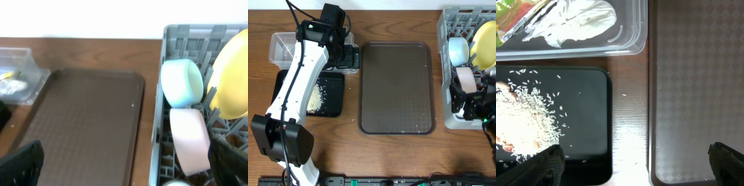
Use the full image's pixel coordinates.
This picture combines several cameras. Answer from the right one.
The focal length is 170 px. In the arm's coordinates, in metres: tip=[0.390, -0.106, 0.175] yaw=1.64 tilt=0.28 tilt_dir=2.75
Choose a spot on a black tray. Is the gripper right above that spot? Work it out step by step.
Black tray: at (587, 113)
Spot straight below the gripper: (620, 91)
Gap right in the image ≈ -0.054 m
Gap up in the image ≈ -0.036 m
Image right, in the arm's axes = (cos(yaw), sin(yaw)) = (cos(1.64), sin(1.64)) = (-0.069, 0.998)
Image up, in the arm's axes = (-sin(yaw), cos(yaw)) = (-0.998, -0.069)
Move = gap right × image right + gap up × image up = -0.054 × (-0.069, 0.998) + (-0.036) × (-0.998, -0.069) = (0.040, -0.051) m
New position = tip + move = (0.390, -0.106) + (0.040, -0.051) = (0.430, -0.157) m
Length of the move = √(0.040² + (-0.051)²) = 0.065 m
Lined up (within 0.02 m)? 0.065 ≥ 0.02, so no
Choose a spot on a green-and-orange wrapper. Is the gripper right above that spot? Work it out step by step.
Green-and-orange wrapper: at (507, 20)
Spot straight below the gripper: (620, 91)
Gap right in the image ≈ -0.139 m
Gap up in the image ≈ 0.097 m
Image right, in the arm's axes = (cos(yaw), sin(yaw)) = (cos(1.64), sin(1.64)) = (-0.069, 0.998)
Image up, in the arm's axes = (-sin(yaw), cos(yaw)) = (-0.998, -0.069)
Move = gap right × image right + gap up × image up = -0.139 × (-0.069, 0.998) + 0.097 × (-0.998, -0.069) = (-0.087, -0.145) m
New position = tip + move = (0.390, -0.106) + (-0.087, -0.145) = (0.303, -0.251) m
Length of the move = √((-0.087)² + (-0.145)²) = 0.169 m
Lined up (within 0.02 m)? 0.169 ≥ 0.02, so no
